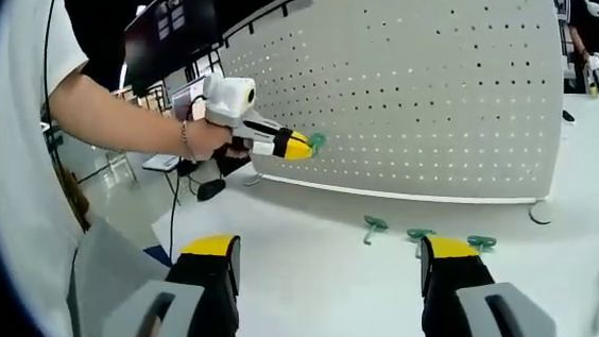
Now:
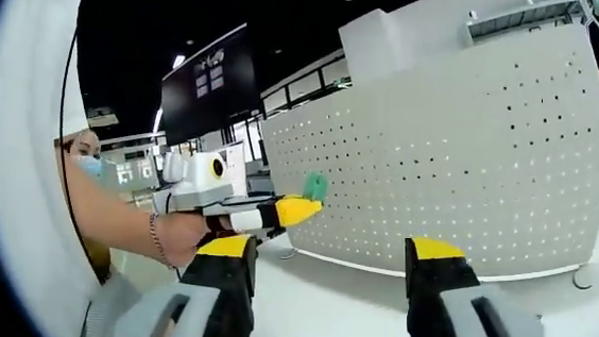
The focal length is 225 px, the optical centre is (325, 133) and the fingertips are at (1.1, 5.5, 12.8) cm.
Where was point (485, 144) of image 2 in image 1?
[450, 76]
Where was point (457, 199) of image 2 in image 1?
[422, 128]
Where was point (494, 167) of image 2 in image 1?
[458, 99]
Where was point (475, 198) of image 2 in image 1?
[440, 128]
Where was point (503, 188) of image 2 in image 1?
[467, 119]
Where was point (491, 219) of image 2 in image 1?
[454, 149]
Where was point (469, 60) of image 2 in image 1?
out of view
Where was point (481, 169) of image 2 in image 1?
[446, 101]
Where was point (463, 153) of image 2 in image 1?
[429, 84]
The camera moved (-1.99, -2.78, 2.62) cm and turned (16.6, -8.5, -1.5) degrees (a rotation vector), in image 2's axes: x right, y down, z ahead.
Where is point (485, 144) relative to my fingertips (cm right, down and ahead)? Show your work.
In image 1: (450, 76)
Lens distortion: too large to triangulate
Estimated depth ≈ 24.9 cm
Right of the camera ≈ 21.7 cm
Down from the camera ≈ 1.4 cm
Offset = (right, down, depth) - fingertips = (21.7, 1.4, 24.9) - (1.1, 5.5, 12.8) = (20.6, -4.1, 12.1) cm
Between the fingers? no
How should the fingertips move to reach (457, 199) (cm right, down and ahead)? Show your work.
In image 1: (422, 128)
Lens distortion: too large to triangulate
Estimated depth ≈ 28.3 cm
Right of the camera ≈ 19.5 cm
Down from the camera ≈ 9.7 cm
Offset = (right, down, depth) - fingertips = (19.5, 9.7, 28.3) - (1.1, 5.5, 12.8) = (18.4, 4.2, 15.5) cm
Between the fingers? no
